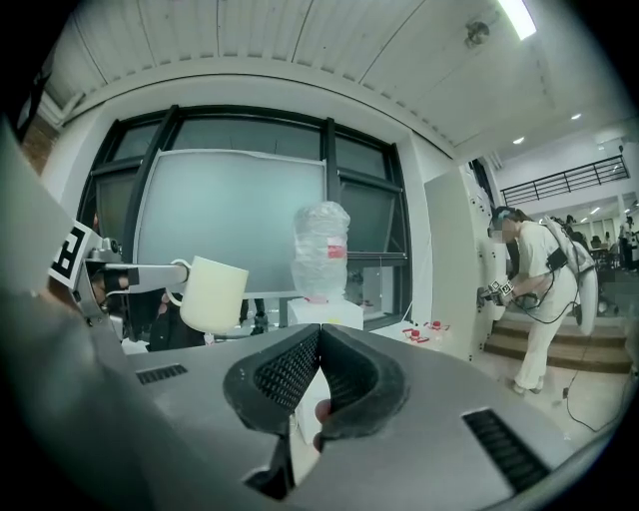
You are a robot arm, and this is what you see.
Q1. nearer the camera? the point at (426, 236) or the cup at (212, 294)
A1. Looks like the cup at (212, 294).

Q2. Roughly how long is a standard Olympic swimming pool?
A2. 50 metres

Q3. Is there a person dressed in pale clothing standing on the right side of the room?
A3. Yes, there is.

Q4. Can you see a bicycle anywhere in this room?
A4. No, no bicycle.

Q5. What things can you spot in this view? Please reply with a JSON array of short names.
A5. ["mug", "gripper jaws", "plastic-wrapped bottle", "window", "white board or panel", "person", "railing", "steps", "ceiling light", "black-and-white marker"]

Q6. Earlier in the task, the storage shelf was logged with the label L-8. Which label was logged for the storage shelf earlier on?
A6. L-8

